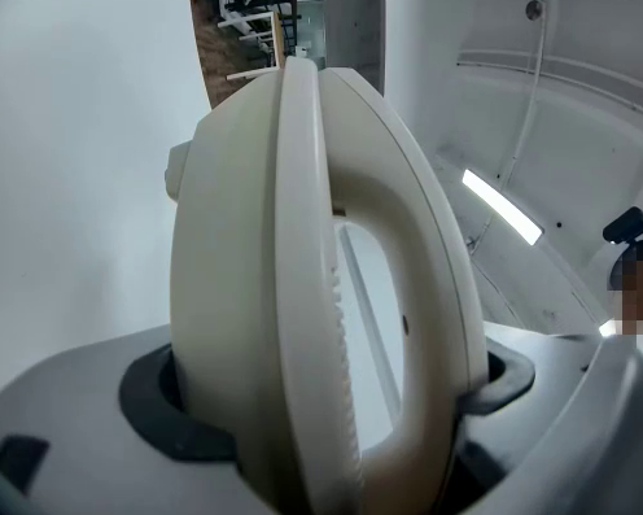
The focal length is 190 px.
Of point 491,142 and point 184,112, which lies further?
point 491,142

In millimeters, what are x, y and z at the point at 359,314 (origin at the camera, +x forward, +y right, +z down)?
(2546, 491, 759)

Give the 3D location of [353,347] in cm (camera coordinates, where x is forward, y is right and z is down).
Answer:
(230.2, 36.5, 108.9)

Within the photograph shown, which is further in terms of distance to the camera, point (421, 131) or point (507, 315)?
point (421, 131)

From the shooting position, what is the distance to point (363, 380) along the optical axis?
2042 millimetres

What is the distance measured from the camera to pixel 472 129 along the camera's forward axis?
6.318ft

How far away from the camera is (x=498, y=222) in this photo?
1864 millimetres

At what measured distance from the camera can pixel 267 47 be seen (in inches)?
121.31

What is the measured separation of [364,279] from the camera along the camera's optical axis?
2.80 metres

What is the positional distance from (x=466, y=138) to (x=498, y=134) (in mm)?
590

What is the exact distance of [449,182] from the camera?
2.65 meters

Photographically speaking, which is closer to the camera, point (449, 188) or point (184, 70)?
point (184, 70)

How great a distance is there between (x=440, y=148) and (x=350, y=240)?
89.56 inches

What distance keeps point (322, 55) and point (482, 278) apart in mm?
8255

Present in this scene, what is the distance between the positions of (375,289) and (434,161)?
8.086ft

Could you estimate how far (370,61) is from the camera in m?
4.23

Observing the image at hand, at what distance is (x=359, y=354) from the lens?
2.23 meters

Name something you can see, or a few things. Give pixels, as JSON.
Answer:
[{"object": "cream handset", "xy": [314, 327]}]
